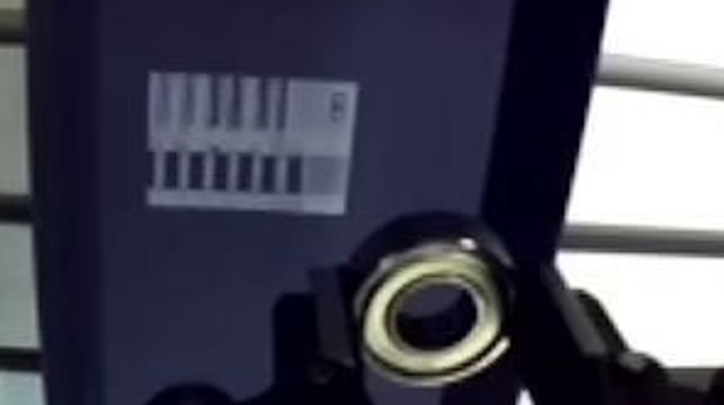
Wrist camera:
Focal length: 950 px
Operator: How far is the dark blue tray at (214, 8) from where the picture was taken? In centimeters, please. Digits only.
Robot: 21.4
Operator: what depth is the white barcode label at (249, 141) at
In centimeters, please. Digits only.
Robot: 23.0
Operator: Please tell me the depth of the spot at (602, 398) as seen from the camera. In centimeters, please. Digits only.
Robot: 13.3
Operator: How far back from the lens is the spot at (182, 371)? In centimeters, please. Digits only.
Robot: 26.0
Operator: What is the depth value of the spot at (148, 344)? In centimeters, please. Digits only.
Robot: 25.4
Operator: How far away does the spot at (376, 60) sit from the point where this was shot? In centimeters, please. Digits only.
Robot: 22.5
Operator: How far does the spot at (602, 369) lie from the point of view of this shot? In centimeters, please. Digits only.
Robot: 14.0
